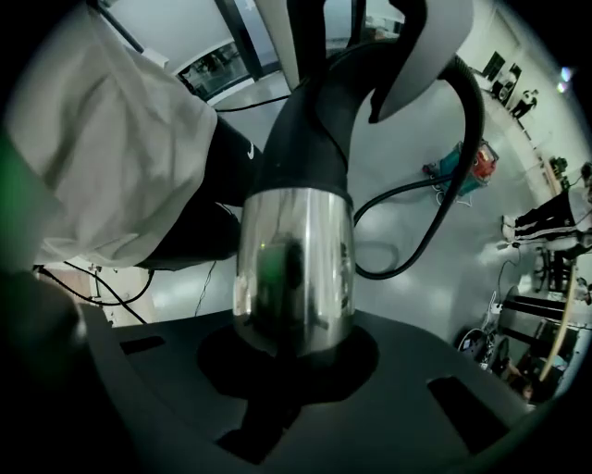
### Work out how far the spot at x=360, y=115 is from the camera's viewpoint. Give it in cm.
98.4 centimeters.

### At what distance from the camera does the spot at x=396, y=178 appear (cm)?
84.5 centimeters.

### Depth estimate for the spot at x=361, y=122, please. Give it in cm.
97.0 centimeters.

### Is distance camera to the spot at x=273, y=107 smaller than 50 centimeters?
No.

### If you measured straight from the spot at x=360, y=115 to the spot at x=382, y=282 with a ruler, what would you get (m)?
1.395 meters.

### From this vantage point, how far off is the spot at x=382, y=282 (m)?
0.767 meters.

